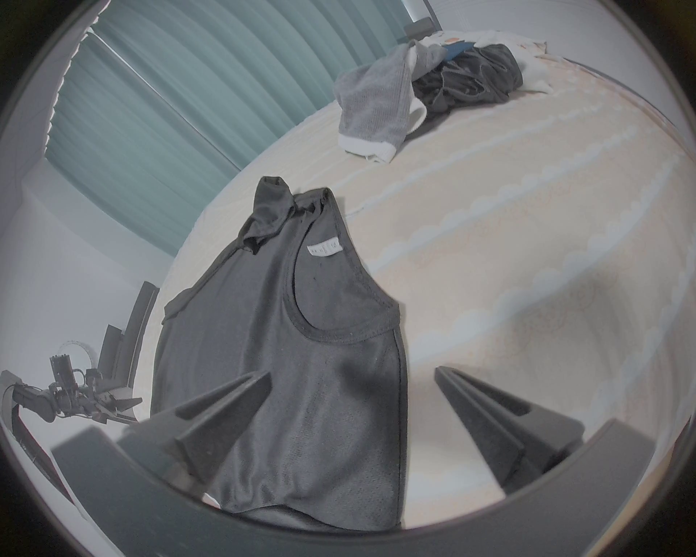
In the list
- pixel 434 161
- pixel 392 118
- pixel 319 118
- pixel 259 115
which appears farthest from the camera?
pixel 259 115

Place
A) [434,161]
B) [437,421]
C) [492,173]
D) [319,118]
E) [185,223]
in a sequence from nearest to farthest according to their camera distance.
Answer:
[437,421] → [492,173] → [434,161] → [319,118] → [185,223]

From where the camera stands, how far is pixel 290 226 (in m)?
0.241

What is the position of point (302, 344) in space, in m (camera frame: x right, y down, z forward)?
(-0.038, 0.055, 0.151)

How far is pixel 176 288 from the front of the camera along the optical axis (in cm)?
53.2

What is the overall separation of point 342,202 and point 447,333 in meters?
0.183

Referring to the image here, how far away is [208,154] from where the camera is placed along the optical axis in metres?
1.145

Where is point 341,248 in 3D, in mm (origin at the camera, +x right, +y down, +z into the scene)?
(-5, -29, 177)

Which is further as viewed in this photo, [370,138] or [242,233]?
[242,233]

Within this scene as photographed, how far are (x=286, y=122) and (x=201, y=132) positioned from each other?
2.265ft

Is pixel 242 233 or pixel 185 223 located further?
pixel 185 223

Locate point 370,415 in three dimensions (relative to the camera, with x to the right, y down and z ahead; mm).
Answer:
(14, 81, 97)

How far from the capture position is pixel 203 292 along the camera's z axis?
335 mm

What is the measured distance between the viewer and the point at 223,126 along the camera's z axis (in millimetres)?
1009

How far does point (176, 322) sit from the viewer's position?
36.9cm

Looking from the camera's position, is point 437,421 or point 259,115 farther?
point 259,115

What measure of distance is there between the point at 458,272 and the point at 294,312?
0.140 meters

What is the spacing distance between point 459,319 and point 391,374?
52 mm

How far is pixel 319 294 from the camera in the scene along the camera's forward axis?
0.166 m

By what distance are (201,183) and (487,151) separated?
2.023 meters

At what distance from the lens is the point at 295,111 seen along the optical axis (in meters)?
1.045

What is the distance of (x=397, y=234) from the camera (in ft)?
0.508

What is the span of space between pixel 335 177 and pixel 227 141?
1.560m
